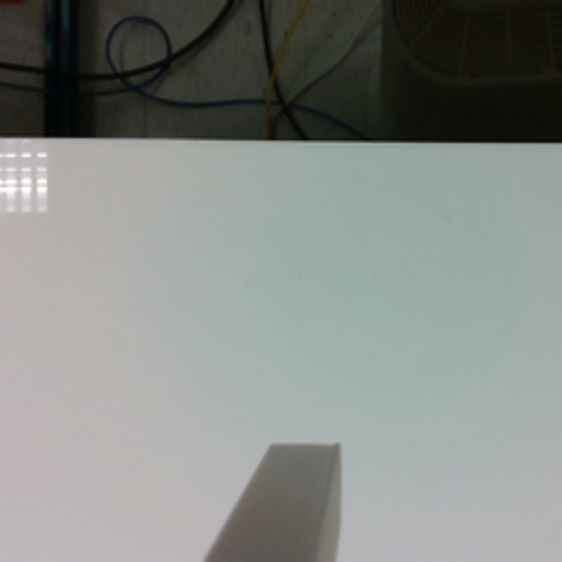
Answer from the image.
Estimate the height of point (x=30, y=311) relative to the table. about 0.000 m
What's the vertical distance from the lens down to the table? about 0.380 m
